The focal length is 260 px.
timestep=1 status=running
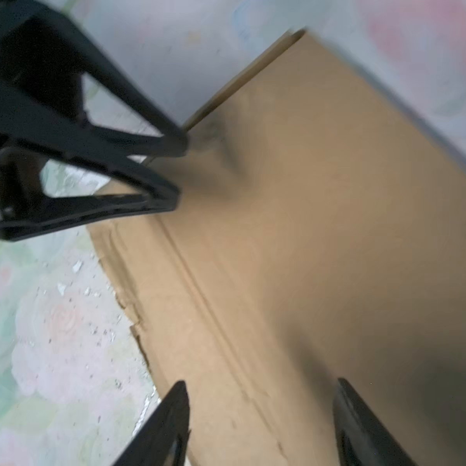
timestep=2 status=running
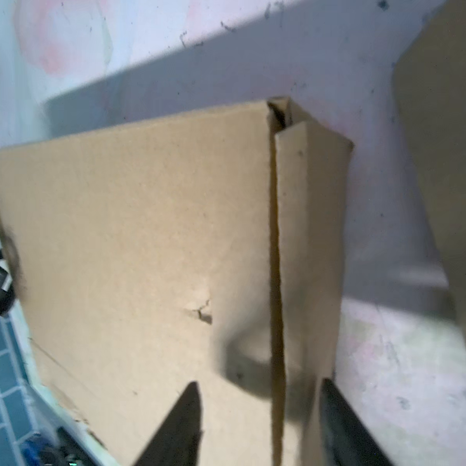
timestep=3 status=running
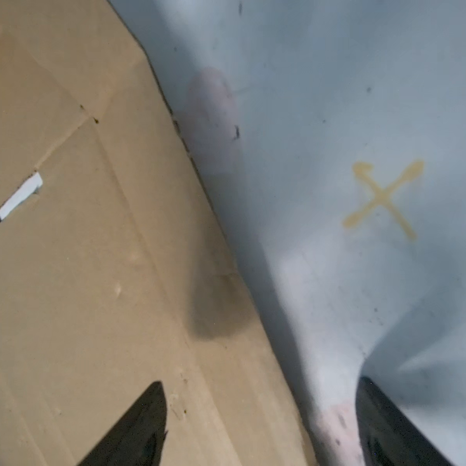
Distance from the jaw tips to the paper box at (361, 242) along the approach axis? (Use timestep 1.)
70 millimeters in the pointing direction.
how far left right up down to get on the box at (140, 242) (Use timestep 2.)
Move the gripper 51 millimeters to the left and 35 millimeters up.
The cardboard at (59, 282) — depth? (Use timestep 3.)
Its depth is about 149 millimeters.
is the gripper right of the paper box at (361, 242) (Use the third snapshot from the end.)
nope
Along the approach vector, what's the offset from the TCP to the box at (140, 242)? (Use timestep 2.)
About 46 millimeters.
